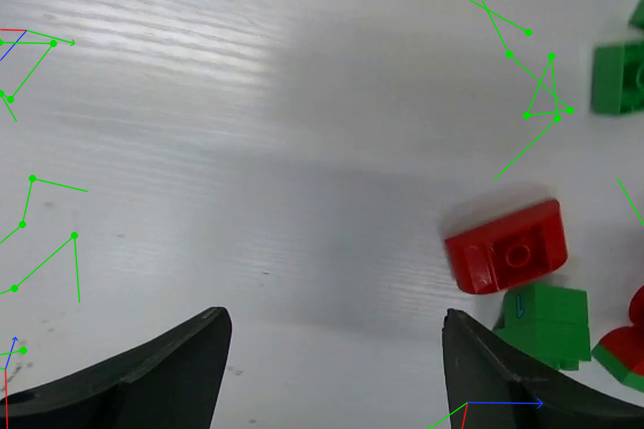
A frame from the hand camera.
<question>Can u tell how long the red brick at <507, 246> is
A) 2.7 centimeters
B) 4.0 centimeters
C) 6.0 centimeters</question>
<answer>C</answer>
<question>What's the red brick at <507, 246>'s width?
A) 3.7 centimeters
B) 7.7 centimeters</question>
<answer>A</answer>
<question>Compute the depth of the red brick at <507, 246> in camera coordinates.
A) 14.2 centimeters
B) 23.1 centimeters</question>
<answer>B</answer>
